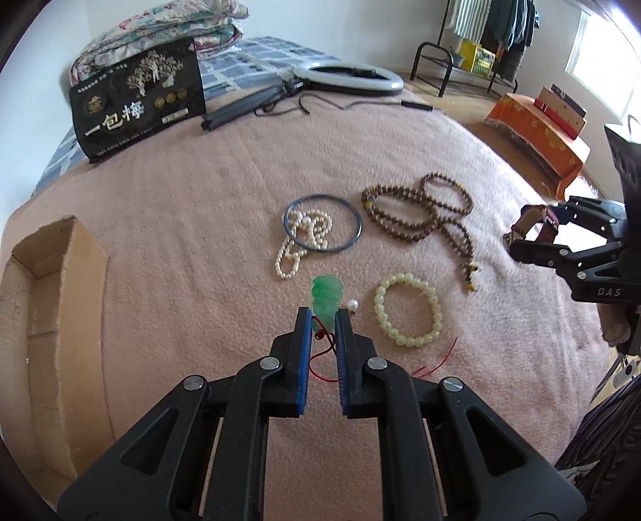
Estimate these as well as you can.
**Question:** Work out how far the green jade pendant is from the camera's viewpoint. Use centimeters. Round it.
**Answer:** 13 centimeters

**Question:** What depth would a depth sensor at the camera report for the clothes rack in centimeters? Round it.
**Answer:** 126 centimeters

